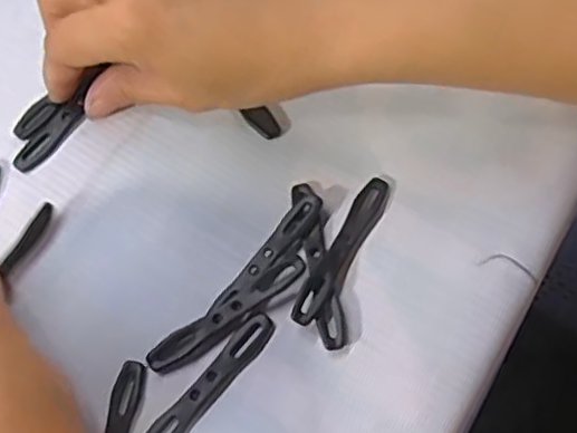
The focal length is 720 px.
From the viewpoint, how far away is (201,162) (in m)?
0.305

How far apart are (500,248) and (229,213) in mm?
109

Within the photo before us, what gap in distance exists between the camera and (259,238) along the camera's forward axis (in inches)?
11.42

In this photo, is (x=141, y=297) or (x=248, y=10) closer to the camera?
(x=248, y=10)

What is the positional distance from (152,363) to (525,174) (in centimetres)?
16.7

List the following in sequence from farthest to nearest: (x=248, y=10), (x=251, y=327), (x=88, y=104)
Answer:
(x=88, y=104) > (x=251, y=327) > (x=248, y=10)

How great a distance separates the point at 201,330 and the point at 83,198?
7.9cm

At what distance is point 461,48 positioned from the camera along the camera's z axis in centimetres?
25.1

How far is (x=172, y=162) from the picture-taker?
12.04 inches

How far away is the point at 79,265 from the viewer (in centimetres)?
28.8

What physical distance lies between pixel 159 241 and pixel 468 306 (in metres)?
0.125

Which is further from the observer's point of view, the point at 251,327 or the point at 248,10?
the point at 251,327

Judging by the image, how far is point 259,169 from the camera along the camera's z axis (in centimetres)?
30.3

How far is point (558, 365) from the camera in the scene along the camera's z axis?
41.4 cm

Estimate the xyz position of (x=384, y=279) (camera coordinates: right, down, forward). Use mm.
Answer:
(37, 25, 282)

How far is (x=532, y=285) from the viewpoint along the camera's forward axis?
0.925 ft

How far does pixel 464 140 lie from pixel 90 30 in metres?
0.156

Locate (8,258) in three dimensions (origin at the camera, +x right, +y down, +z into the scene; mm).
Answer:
(-112, 17, 288)

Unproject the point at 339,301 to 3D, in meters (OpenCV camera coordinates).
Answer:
(0.020, 0.033, 0.279)

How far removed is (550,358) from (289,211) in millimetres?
211

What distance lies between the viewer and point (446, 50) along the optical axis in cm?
25.2

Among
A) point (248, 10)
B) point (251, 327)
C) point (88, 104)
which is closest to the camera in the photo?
point (248, 10)
